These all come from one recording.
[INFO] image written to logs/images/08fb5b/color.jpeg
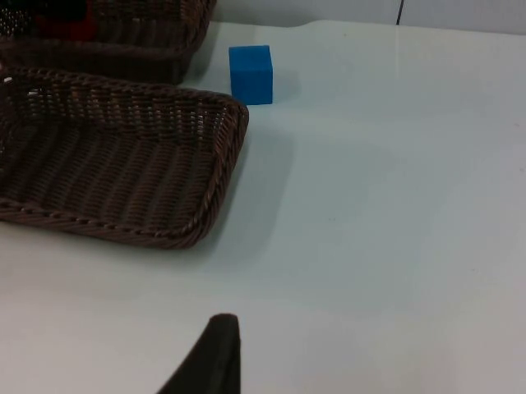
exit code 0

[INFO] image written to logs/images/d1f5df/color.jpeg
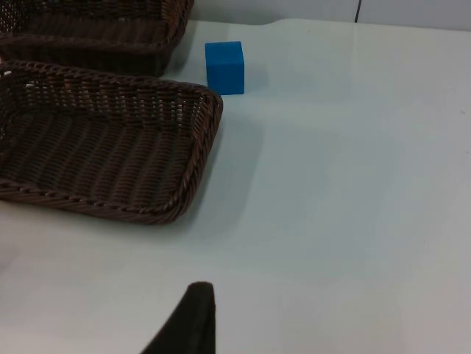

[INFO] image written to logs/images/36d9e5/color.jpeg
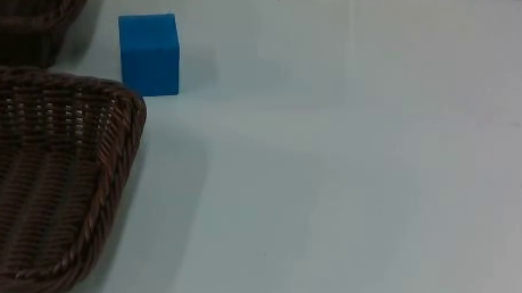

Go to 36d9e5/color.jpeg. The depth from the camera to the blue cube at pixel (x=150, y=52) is 57cm.
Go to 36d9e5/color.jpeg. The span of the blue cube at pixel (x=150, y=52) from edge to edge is 5cm.
